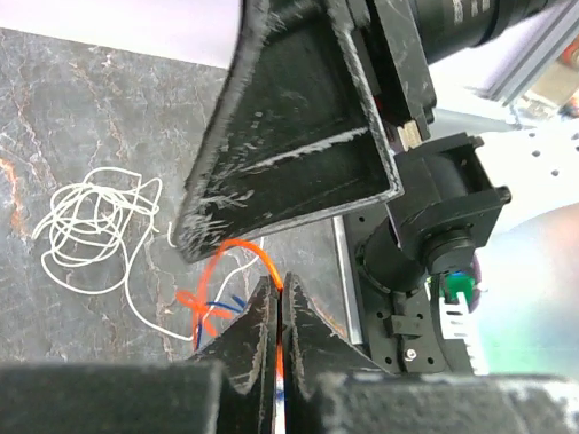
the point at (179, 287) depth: 14 in
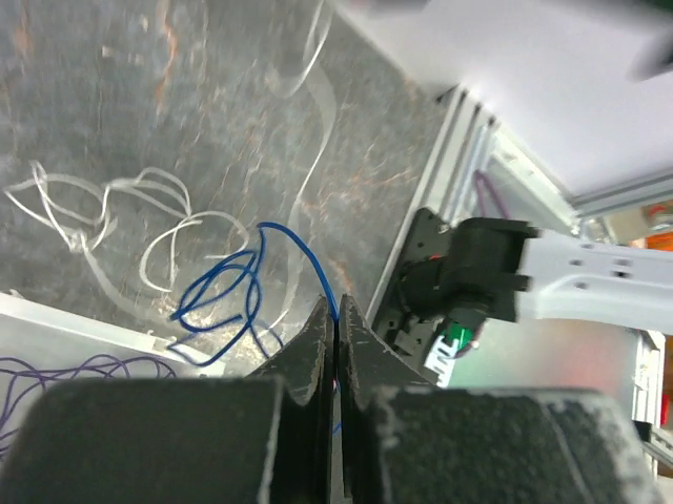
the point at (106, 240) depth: 12 in
